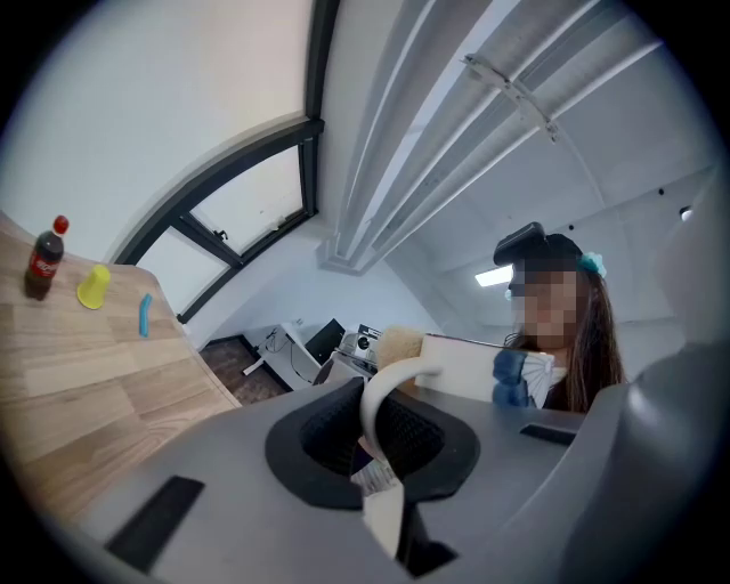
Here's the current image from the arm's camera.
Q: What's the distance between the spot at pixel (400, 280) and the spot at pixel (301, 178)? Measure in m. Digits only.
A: 2.433
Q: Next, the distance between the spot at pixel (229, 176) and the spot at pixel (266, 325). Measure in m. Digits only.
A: 1.940
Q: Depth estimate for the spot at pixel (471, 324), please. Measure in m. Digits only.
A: 3.539
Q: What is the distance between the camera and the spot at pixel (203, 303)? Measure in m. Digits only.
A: 1.159
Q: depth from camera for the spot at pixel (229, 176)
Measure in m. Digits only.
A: 0.616
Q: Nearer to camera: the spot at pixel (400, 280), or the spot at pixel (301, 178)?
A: spot at pixel (301, 178)
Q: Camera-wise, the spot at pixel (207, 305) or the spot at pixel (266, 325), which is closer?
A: spot at pixel (207, 305)
